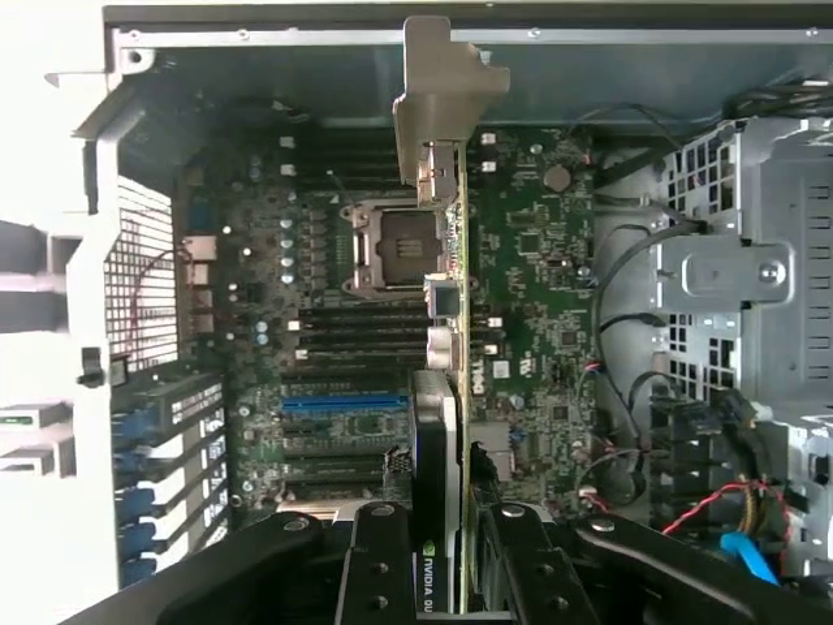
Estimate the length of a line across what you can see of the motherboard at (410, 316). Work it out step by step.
Actual size ≈ 29.9 cm
Edge pixels: (192, 328), (588, 307)
Size in pixels = sqrt((588 - 192)^2 + (328 - 307)^2) = 397 px
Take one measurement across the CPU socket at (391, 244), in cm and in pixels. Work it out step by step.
Actual size ≈ 7.5 cm
Edge pixels: (391, 199), (393, 298)
Size in pixels = sqrt((393 - 391)^2 + (298 - 199)^2) = 99 px
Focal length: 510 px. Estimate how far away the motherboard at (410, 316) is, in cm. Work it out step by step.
Depth = focal length * actual size / size in pixels = 510 * 29.9 / 397 = 38.4 cm
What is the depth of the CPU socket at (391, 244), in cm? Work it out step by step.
Depth = focal length * actual size / size in pixels = 510 * 7.5 / 99 = 38.6 cm
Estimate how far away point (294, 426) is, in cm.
39.1
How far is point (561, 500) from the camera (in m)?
0.403
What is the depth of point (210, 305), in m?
0.374
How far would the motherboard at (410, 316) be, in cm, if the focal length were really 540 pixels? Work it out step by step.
Depth = focal length * actual size / size in pixels = 540 * 29.9 / 397 = 40.7 cm
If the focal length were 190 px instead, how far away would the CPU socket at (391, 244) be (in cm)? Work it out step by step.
Depth = focal length * actual size / size in pixels = 190 * 7.5 / 99 = 14.4 cm
